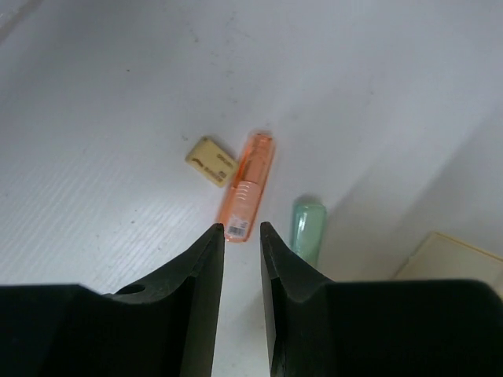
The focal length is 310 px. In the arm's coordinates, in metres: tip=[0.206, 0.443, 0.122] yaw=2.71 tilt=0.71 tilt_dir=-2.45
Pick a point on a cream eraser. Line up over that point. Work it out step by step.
Cream eraser: at (207, 157)
Going straight down, the gripper lands at: (203, 189)
Gap right in the picture ≈ 0.001 m
Gap up in the picture ≈ 0.026 m
Picture right, in the arm's axes = (cos(yaw), sin(yaw)) = (cos(2.71), sin(2.71)) = (-0.908, 0.418)
Picture up, in the arm's axes = (-sin(yaw), cos(yaw)) = (-0.418, -0.908)
Move = gap right * picture right + gap up * picture up = 0.001 * (-0.908, 0.418) + 0.026 * (-0.418, -0.908) = (-0.012, -0.023) m
Target = tip + move = (0.206, 0.443) + (-0.012, -0.023) = (0.194, 0.420) m
Length of the move = sqrt((-0.012)^2 + (-0.023)^2) = 0.026 m
Lined up already (within 0.02 m)? 0.026 >= 0.02, so no
